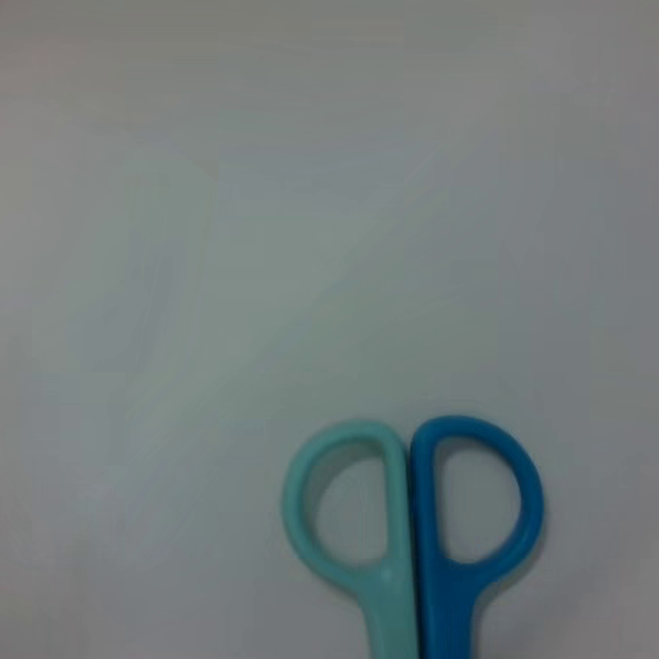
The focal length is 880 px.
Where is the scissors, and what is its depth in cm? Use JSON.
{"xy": [416, 595], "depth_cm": 18.6}
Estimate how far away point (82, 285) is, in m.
0.203
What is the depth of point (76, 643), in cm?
19.7
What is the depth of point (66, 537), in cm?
19.9
